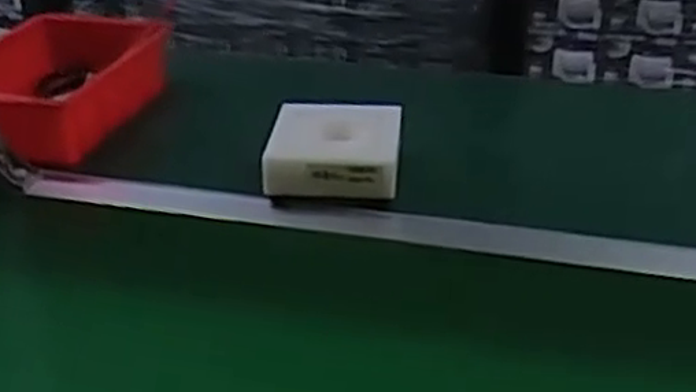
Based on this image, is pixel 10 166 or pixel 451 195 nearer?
pixel 10 166

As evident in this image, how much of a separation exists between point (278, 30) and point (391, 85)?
304 mm

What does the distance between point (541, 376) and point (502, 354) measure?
56mm

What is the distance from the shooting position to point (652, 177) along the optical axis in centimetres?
228.9

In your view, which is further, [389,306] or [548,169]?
[548,169]

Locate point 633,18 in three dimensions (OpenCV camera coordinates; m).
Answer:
(0.634, -0.393, 2.095)

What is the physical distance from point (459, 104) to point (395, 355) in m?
1.23

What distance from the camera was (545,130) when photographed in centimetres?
232.3

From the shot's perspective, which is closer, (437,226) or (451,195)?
(437,226)

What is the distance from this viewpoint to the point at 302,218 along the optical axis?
837 mm

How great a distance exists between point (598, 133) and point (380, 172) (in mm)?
1595

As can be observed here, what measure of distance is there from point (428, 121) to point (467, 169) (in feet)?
0.56

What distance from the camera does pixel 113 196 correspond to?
0.88 metres

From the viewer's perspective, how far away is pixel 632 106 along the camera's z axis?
7.268ft

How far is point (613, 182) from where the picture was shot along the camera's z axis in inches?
91.03

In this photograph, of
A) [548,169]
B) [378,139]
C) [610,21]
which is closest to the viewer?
[378,139]

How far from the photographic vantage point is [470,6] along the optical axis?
2137mm

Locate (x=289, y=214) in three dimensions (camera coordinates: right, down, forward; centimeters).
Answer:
(-5.3, 1.7, 83.3)

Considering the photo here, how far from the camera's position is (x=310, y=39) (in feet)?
7.27

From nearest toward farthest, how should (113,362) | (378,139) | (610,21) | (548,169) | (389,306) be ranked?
(378,139), (113,362), (389,306), (610,21), (548,169)

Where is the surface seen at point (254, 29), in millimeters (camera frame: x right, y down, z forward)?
(-230, -405, 2253)

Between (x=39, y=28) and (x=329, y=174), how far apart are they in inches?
17.92

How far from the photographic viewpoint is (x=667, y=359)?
3.130ft
